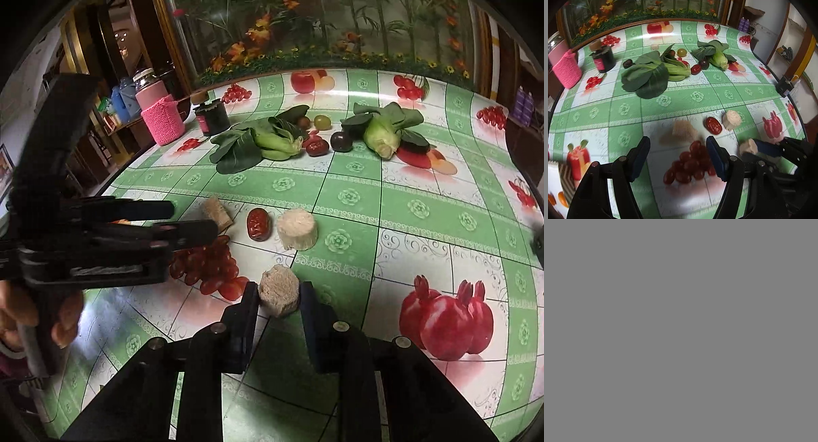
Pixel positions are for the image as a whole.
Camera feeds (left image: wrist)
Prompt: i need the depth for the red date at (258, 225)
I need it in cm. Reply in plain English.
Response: Depth: 16.2 centimetres.

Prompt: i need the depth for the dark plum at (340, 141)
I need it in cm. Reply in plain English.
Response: Depth: 22.3 centimetres.

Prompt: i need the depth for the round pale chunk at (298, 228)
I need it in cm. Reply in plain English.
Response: Depth: 14.5 centimetres.

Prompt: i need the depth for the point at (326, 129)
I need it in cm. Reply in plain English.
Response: Depth: 27.7 centimetres.

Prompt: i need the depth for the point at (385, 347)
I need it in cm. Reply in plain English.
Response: Depth: 6.7 centimetres.

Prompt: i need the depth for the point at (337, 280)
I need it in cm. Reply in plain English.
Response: Depth: 13.7 centimetres.

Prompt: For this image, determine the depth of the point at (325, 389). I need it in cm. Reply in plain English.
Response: It's 9.4 centimetres away.

